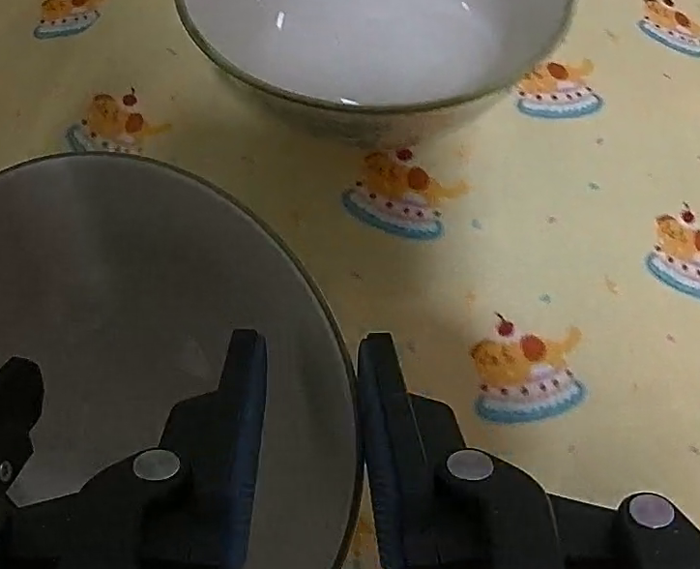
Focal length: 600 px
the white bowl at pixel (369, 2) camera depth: 0.21m
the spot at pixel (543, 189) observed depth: 0.21m
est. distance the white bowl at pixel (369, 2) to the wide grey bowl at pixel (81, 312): 0.15m
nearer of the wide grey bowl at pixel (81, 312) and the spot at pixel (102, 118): the wide grey bowl at pixel (81, 312)
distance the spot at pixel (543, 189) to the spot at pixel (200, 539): 0.18m
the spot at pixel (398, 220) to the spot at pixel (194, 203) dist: 0.10m
